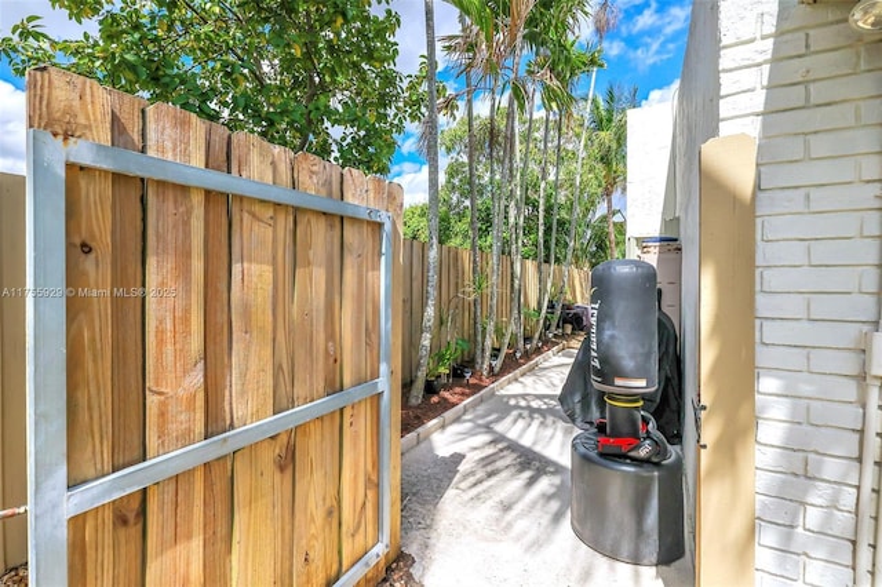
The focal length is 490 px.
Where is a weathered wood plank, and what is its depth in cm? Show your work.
Position in the image: (354, 374)
Opposite edges: (349, 567), (354, 170)
Size in pixels = √((354 − 349)² + (567 − 170)²) = 397 px
True size ≈ 181.4 cm
Distance = focal length × true size ÷ size in pixels = 490 × 181.4 ÷ 397 = 223.9 cm
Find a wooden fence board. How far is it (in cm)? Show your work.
Position in the image: (86, 312)
Opposite edges: (73, 76), (98, 580)
Size in pixels = √((98 − 73)² + (580 − 76)²) = 505 px
True size ≈ 133.9 cm
Distance = focal length × true size ÷ size in pixels = 490 × 133.9 ÷ 505 = 129.9 cm
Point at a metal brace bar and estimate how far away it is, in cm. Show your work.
Position in the image: (207, 179)
Opposite edges: (33, 130), (386, 215)
Size in pixels = √((386 − 33)² + (215 − 130)²) = 363 px
True size ≈ 108.0 cm
Distance = focal length × true size ÷ size in pixels = 490 × 108.0 ÷ 363 = 145.8 cm
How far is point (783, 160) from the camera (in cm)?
179.4
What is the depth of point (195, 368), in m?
1.540
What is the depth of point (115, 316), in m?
1.351
